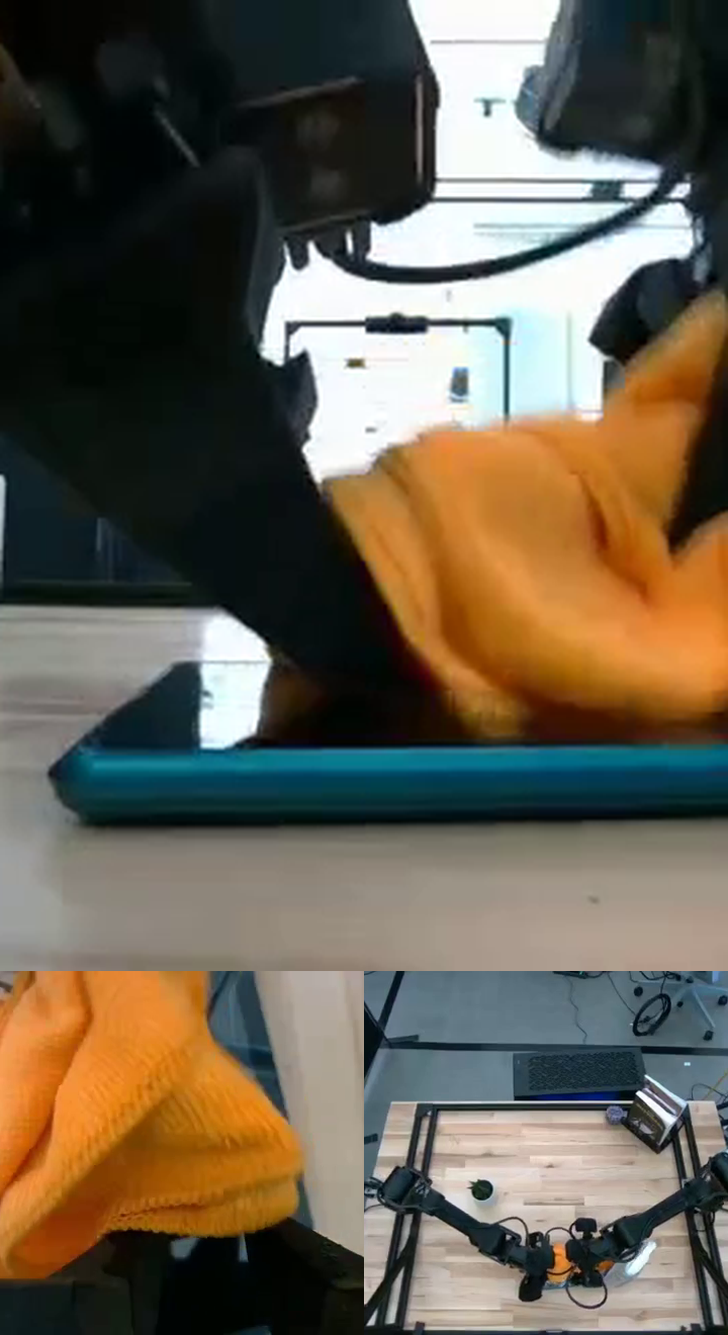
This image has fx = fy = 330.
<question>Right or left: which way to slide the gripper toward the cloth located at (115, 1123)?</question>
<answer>Left.</answer>
